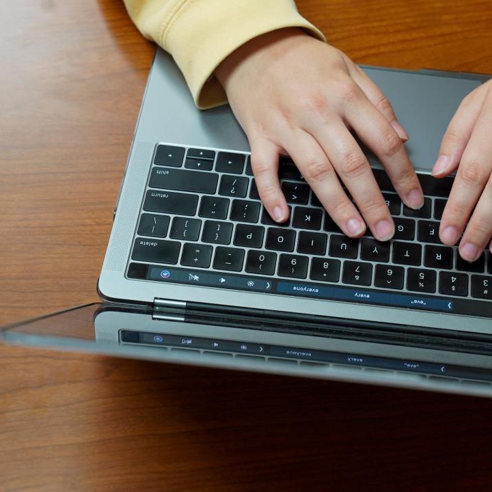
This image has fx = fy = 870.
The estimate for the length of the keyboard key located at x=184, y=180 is 36 millimetres.
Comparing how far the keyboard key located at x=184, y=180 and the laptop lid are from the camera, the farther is the keyboard key.
